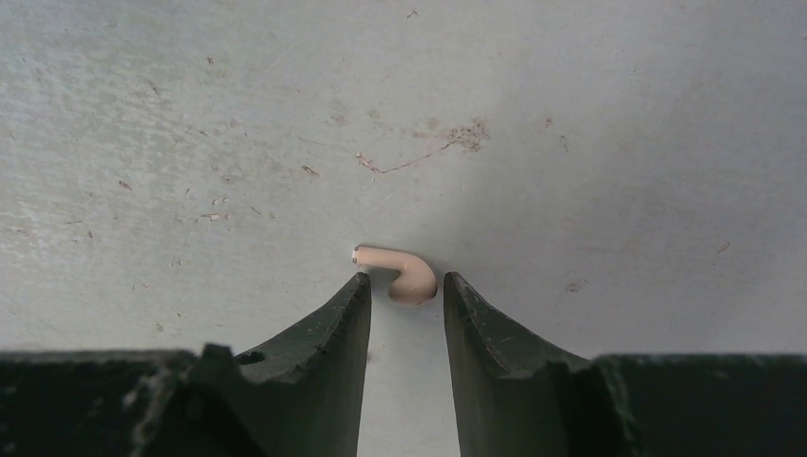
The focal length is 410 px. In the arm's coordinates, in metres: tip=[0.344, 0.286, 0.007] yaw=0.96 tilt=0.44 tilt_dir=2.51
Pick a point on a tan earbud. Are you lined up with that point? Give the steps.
Tan earbud: pixel (413, 289)
Spot straight below the gripper: (404, 278)
Gap right in the picture ≈ 0.003 m
Gap up in the picture ≈ 0.000 m
Picture right, in the arm's axes = (cos(yaw), sin(yaw)) = (cos(0.96), sin(0.96)) = (0.574, 0.819)
Picture up, in the arm's axes = (-sin(yaw), cos(yaw)) = (-0.819, 0.574)
Move = gap right · picture right + gap up · picture up = 0.003 · (0.574, 0.819) + 0.000 · (-0.819, 0.574) = (0.002, 0.002) m
Target = tip + move = (0.344, 0.286) + (0.002, 0.002) = (0.346, 0.288) m
Length of the move = √(0.002² + 0.002²) = 0.003 m
Lined up (within 0.02 m)? 0.003 < 0.02, so yes
